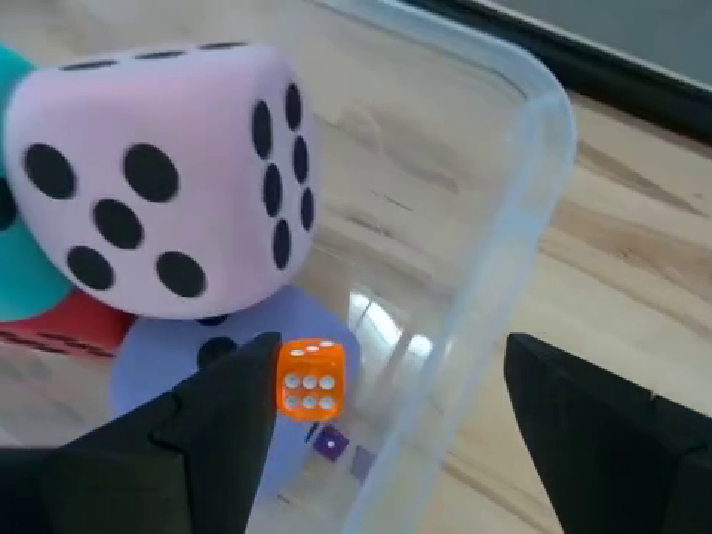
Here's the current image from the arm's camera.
Assess if the small orange die near (x=312, y=377) is at a larger distance from the camera than point (x=106, y=146).
[A] No [B] Yes
Answer: A
Which of the two, point (x=54, y=356) or point (x=109, y=350), is further from the camera?
[A] point (x=54, y=356) [B] point (x=109, y=350)
Answer: A
Please give distance of the small orange die near (x=312, y=377) from point (x=79, y=281).
[A] 24.3 centimeters [B] 10.6 centimeters [C] 36.7 centimeters [D] 16.1 centimeters
Answer: B
depth from camera for the tiny purple die near (x=330, y=442)
[A] 24.9 centimeters [B] 17.3 centimeters [C] 35.8 centimeters
Answer: A
Could you tell me how far apart the tiny purple die near (x=330, y=442) and point (x=454, y=313) really are?
[A] 9.7 centimeters [B] 18.9 centimeters [C] 72.1 centimeters [D] 37.0 centimeters
Answer: A
Of point (x=190, y=508) and point (x=454, y=313), is the latter farther from the camera?
[A] Yes [B] No
Answer: A
In three-dimensional space, how far apart are point (x=190, y=508) and point (x=625, y=255)?
[A] 91.5 centimeters [B] 164.8 centimeters [C] 28.2 centimeters [D] 50.8 centimeters
Answer: C
Need depth of point (x=625, y=255) from the camera.
[A] 53.8 centimeters [B] 27.9 centimeters [C] 14.5 centimeters
Answer: B
